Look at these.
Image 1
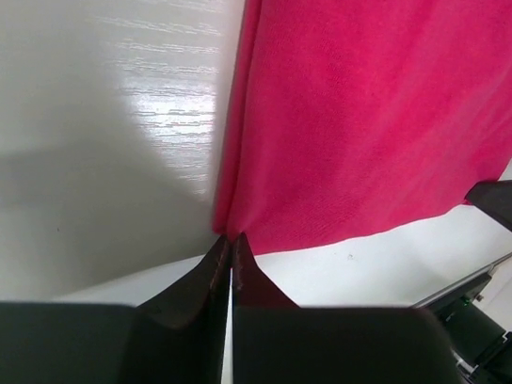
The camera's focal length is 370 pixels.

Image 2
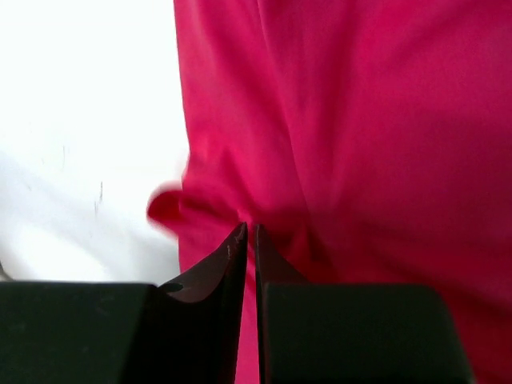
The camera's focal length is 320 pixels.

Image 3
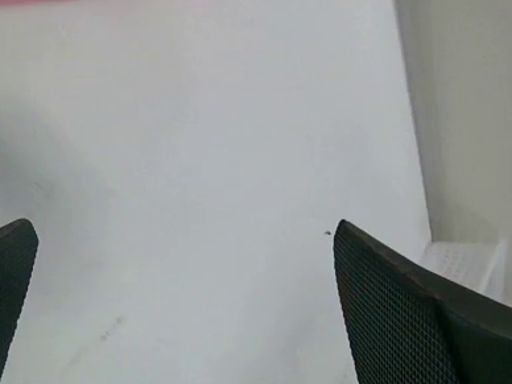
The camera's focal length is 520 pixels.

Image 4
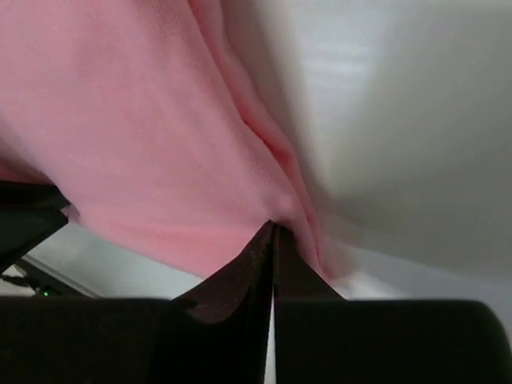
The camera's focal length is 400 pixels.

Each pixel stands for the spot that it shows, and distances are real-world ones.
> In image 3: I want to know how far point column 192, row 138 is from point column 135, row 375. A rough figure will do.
About 17 cm
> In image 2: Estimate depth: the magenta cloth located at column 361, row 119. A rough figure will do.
About 12 cm
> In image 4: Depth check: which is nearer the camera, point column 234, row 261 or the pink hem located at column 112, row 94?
Point column 234, row 261
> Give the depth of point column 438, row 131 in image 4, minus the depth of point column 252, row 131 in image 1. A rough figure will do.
-3 cm
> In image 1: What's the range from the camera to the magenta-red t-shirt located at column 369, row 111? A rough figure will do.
About 14 cm
